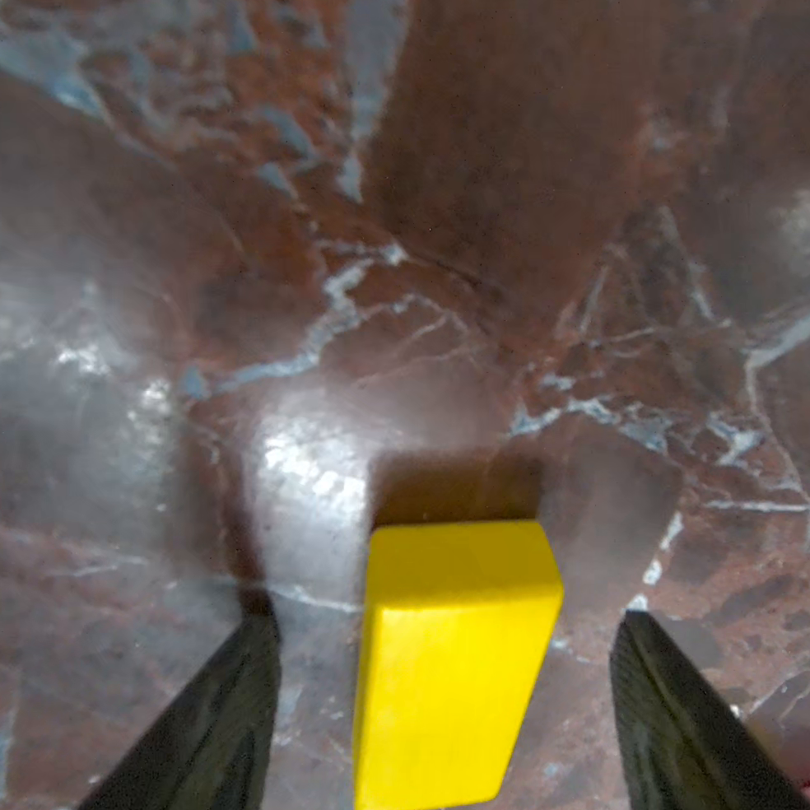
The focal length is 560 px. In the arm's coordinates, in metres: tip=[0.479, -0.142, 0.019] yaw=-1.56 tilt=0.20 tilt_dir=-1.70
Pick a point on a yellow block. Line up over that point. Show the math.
Yellow block: at (463, 584)
Going straight down, the gripper lands at: (447, 643)
Gap right in the image ≈ 0.001 m
Gap up in the image ≈ 0.020 m
Image right, in the arm's axes = (cos(yaw), sin(yaw)) = (cos(-1.56), sin(-1.56)) = (0.011, -1.000)
Image up, in the arm's axes = (-sin(yaw), cos(yaw)) = (1.000, 0.011)
Move = gap right × image right + gap up × image up = 0.001 × (0.011, -1.000) + 0.020 × (1.000, 0.011) = (0.020, -0.001) m
Goal = tip + move = (0.479, -0.142) + (0.020, -0.001) = (0.499, -0.143) m
Length of the move = √(0.020² + (-0.001)²) = 0.02002 m
Already lined up (within 0.02 m)? 0.02002 ≥ 0.02, so no
